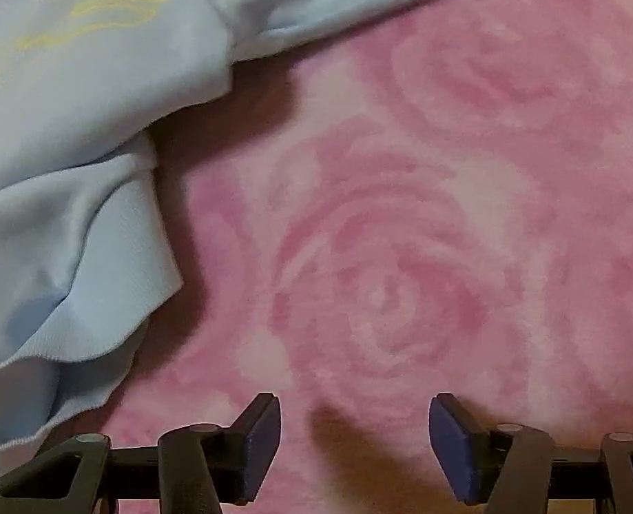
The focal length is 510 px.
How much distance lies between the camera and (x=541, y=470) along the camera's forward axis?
77 millimetres

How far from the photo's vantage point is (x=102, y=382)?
0.224 m

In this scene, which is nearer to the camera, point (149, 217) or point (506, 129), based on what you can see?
point (506, 129)

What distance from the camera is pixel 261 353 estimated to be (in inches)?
7.62

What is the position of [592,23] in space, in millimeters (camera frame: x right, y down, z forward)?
(97, -85, 153)

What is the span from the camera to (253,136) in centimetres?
21.0

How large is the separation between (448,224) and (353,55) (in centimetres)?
8.0

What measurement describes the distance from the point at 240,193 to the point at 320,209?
0.123 ft

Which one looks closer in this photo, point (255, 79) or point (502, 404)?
point (502, 404)

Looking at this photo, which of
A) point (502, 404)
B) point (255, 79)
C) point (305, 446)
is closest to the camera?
point (502, 404)

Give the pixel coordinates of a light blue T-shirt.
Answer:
(124, 95)

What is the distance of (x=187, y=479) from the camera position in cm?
7.8

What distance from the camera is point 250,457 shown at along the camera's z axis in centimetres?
10.0

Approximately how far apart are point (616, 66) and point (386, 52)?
0.283ft

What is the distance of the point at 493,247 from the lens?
0.160 meters

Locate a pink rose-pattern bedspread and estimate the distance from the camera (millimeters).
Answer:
(558, 191), 153 millimeters

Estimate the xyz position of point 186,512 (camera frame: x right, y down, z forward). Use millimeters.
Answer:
(-20, 37, 68)

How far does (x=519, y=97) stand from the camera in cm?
16.2

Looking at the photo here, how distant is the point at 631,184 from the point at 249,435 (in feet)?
0.440
